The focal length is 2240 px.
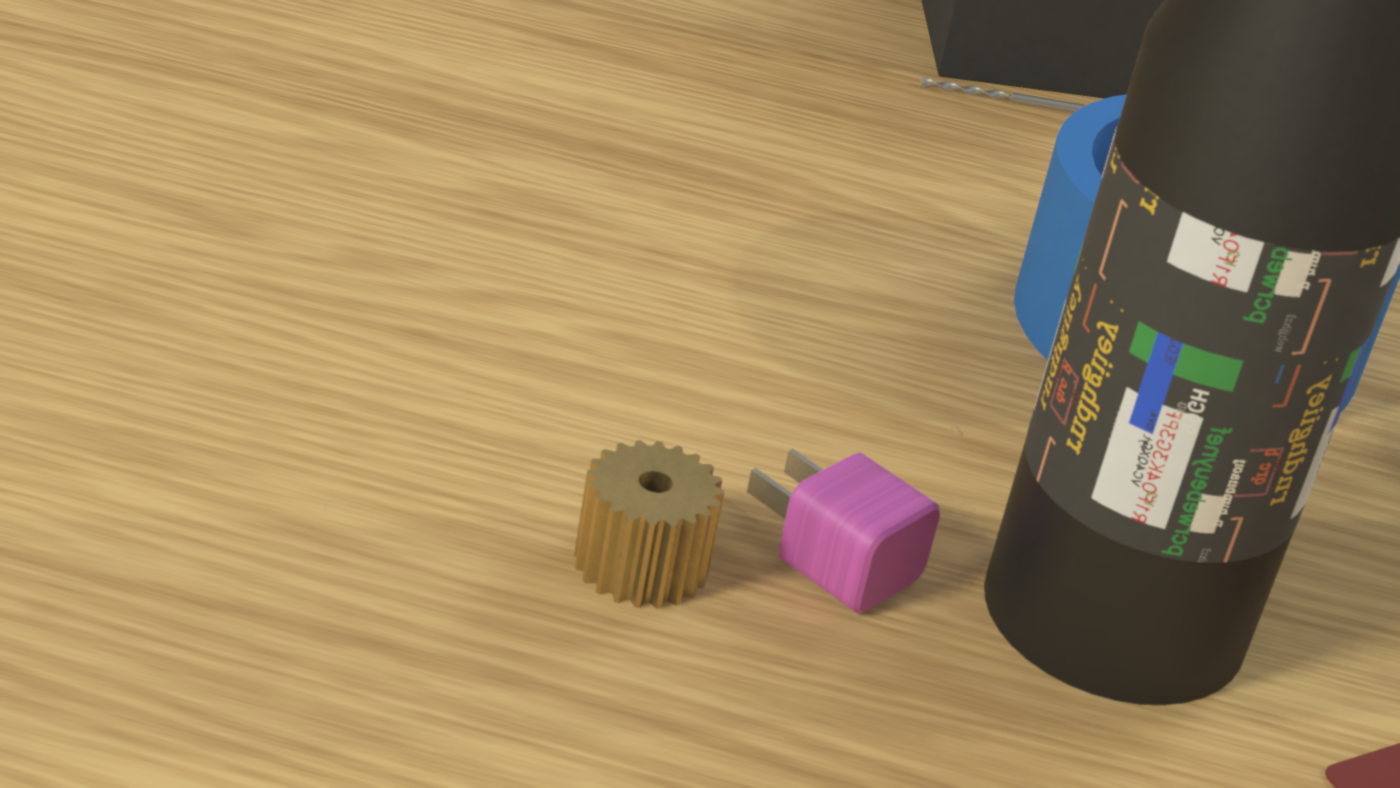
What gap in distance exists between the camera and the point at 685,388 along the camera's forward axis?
0.551 metres

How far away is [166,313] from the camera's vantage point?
0.543 metres

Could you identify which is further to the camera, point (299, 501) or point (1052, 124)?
point (1052, 124)

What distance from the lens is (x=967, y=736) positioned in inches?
18.22

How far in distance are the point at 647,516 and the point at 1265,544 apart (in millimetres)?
128

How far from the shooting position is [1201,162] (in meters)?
0.413

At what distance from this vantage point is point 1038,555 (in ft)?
1.557

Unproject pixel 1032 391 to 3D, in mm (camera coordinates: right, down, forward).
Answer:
(85, -1, 574)

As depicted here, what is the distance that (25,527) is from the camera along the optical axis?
471 mm

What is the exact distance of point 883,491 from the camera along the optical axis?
1.606 feet

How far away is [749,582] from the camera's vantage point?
493 mm

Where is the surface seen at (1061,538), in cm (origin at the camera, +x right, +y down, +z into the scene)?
(7.6, 3.0, 46.8)

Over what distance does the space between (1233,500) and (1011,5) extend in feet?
0.955

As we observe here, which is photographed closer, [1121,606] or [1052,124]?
[1121,606]

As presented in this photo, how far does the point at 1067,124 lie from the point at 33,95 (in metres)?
0.283

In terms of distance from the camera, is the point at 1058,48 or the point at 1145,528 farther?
the point at 1058,48

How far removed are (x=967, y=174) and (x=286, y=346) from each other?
0.739 ft
